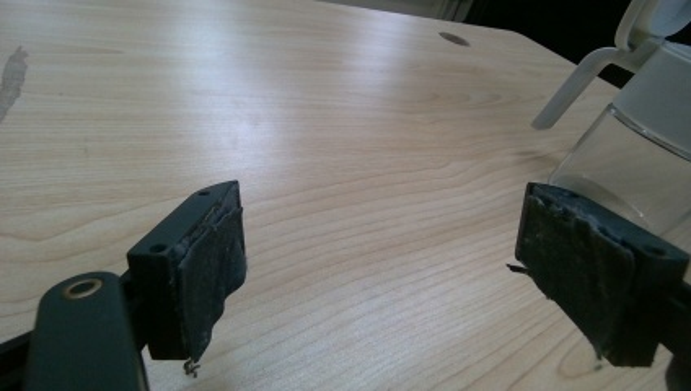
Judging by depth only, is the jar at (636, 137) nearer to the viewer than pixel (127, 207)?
no
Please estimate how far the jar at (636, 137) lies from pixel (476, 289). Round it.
around 13 cm
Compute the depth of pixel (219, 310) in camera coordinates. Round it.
around 8 cm
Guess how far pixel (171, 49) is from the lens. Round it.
around 25 cm
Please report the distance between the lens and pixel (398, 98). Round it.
around 30 cm
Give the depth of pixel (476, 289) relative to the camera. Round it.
around 16 cm
